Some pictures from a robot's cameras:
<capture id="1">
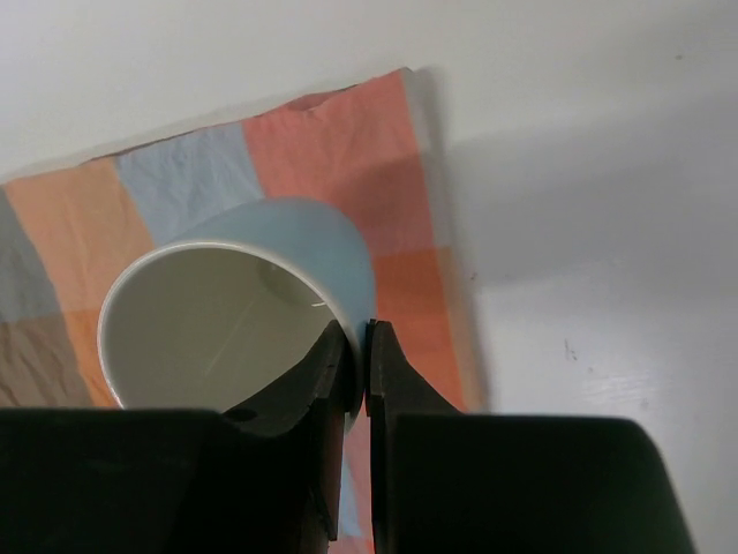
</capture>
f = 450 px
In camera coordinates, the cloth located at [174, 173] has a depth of 0.301 m.
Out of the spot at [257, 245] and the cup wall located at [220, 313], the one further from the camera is the cup wall located at [220, 313].
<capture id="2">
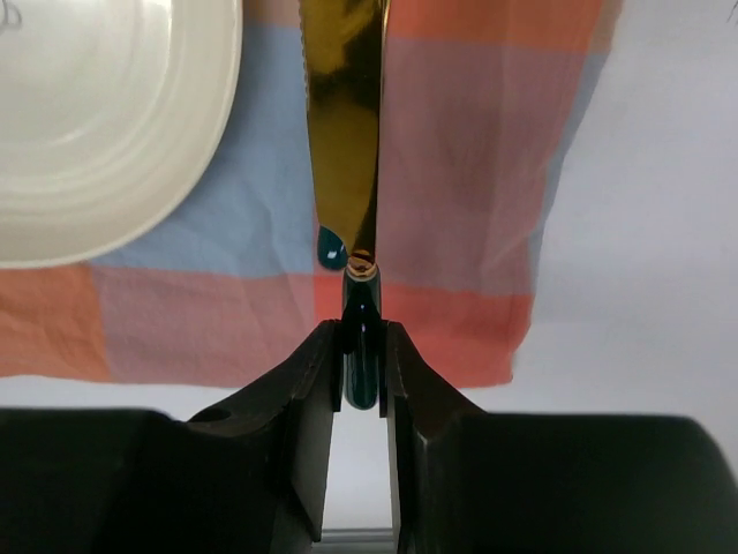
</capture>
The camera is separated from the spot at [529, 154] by 0.181 m.
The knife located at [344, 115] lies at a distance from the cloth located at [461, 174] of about 0.078 m.
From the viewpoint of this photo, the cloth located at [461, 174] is 0.186 m away.
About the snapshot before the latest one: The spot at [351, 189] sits 0.274 m from the camera.
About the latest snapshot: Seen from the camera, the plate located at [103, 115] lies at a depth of 0.170 m.
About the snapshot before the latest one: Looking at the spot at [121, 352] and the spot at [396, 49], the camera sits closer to the spot at [121, 352].
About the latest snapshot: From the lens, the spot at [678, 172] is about 0.202 m away.
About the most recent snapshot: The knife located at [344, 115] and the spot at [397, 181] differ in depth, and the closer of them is the knife located at [344, 115].
